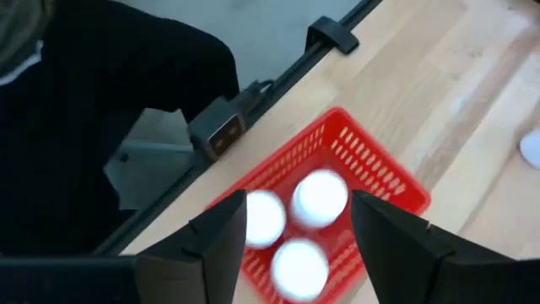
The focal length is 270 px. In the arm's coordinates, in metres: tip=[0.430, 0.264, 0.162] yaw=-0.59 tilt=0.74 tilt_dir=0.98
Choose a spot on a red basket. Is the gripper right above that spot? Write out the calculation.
Red basket: pixel (332, 144)
Where the gripper would land: (285, 227)
Error right in the image ≈ 0.052 m
Error up in the image ≈ 0.089 m
Image right, in the arm's axes = (cos(yaw), sin(yaw)) = (cos(-0.59), sin(-0.59)) = (0.831, -0.556)
Image up, in the arm's axes = (-sin(yaw), cos(yaw)) = (0.556, 0.831)
Move = error right × image right + error up × image up = 0.052 × (0.831, -0.556) + 0.089 × (0.556, 0.831) = (0.093, 0.045) m
New position = tip + move = (0.430, 0.264) + (0.093, 0.045) = (0.523, 0.309) m
Length of the move = √(0.093² + 0.045²) = 0.103 m
Lined up (within 0.02 m)? 0.103 ≥ 0.02, so no
